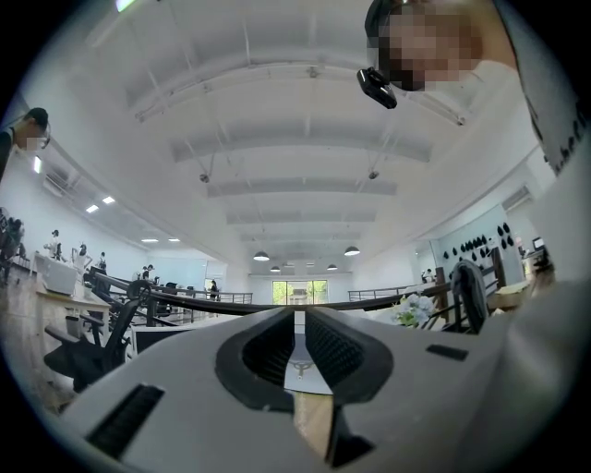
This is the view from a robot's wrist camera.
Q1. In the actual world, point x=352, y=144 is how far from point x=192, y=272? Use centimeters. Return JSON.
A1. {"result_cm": 720.3}

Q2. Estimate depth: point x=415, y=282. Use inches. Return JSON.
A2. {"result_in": 135.5}

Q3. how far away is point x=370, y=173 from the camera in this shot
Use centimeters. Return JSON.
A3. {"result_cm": 218.6}

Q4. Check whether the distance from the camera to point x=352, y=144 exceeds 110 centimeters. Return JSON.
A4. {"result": true}

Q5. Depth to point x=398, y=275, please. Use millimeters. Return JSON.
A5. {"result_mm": 4095}

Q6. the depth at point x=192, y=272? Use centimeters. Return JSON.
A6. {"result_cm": 520.6}

